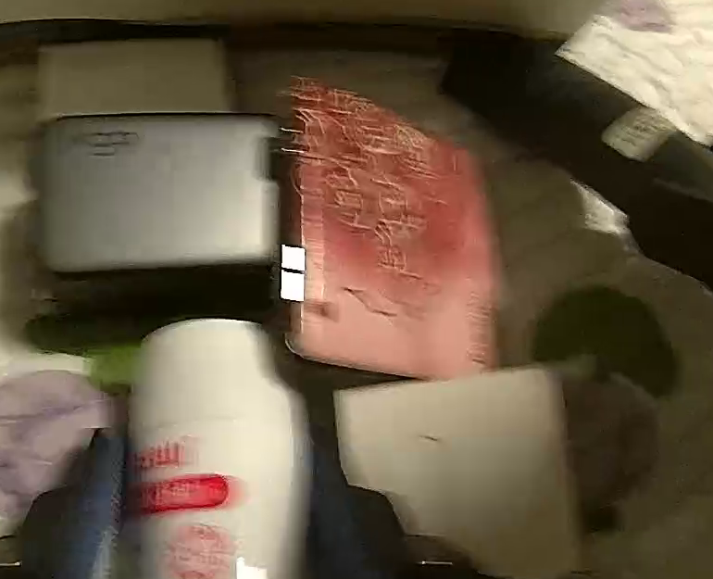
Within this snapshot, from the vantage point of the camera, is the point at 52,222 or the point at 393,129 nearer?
the point at 52,222

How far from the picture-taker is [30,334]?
0.393ft

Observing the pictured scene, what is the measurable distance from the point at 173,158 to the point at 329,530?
3.32 inches

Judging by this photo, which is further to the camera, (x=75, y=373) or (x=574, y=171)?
(x=574, y=171)

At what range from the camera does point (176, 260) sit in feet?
0.371

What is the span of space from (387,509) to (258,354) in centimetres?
4.0

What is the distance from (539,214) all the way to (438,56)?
63 mm

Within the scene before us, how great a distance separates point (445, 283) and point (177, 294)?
6.3 cm

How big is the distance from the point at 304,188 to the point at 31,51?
97 mm

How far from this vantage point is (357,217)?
125 millimetres

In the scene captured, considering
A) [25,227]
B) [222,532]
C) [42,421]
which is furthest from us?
[25,227]

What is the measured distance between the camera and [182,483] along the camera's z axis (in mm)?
93

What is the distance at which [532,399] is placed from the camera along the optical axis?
129mm

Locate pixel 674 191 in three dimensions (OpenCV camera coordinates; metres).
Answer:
(0.075, -0.022, 0.115)

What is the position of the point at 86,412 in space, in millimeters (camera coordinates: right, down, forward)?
(-59, 28, 115)

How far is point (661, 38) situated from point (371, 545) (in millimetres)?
247

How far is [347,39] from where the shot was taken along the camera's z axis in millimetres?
167

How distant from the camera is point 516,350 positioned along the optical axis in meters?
0.144

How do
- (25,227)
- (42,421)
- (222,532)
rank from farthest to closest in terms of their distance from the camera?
(25,227) → (42,421) → (222,532)

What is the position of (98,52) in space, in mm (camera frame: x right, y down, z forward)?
(-69, -68, 138)

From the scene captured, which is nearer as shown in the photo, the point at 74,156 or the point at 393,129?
the point at 74,156

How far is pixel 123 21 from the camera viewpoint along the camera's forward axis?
5.27 inches

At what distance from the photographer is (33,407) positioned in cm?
11.1
